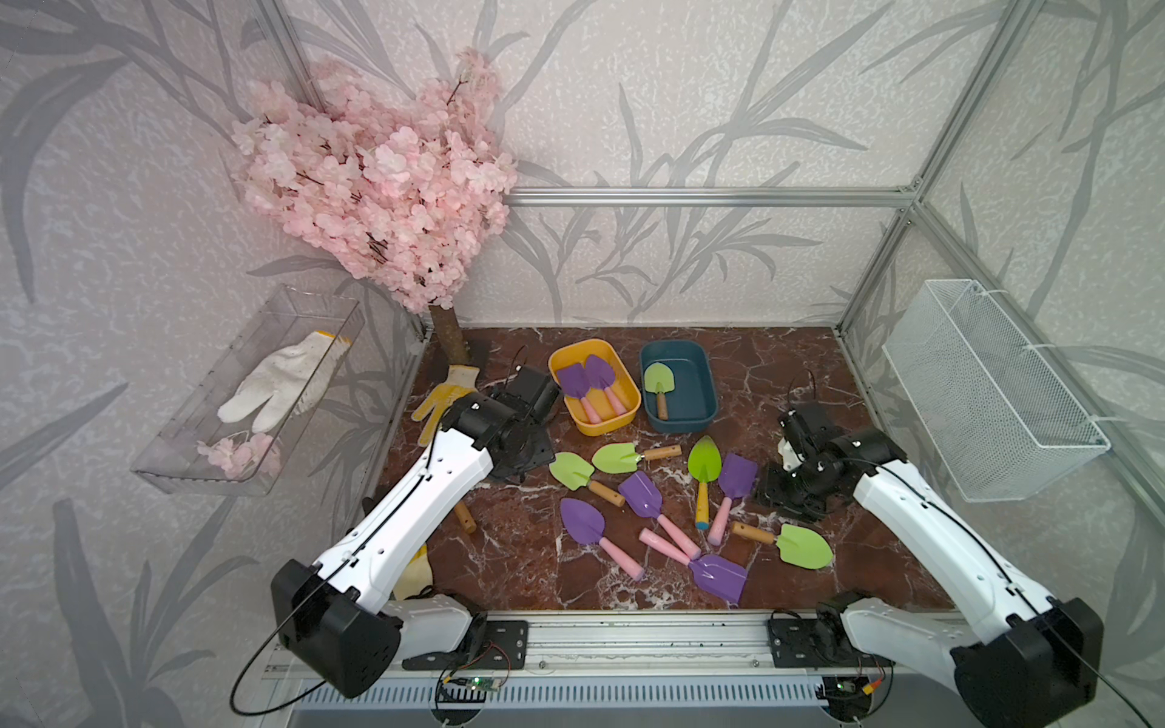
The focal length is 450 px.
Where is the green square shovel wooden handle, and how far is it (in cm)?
(658, 378), 110.8 cm
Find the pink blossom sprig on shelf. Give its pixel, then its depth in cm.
(246, 458), 60.0 cm
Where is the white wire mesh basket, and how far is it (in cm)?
(1010, 432), 61.8 cm
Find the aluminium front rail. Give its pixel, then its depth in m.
(723, 647), 0.764 m
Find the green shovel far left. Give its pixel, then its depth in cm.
(462, 512), 87.6 cm
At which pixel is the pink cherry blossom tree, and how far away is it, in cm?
(405, 185), 67.3 cm
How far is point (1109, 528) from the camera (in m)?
0.61
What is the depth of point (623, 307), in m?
1.23
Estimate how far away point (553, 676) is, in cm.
72.5
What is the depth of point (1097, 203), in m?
0.63
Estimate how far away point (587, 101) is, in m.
0.84
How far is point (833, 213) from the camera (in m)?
1.02
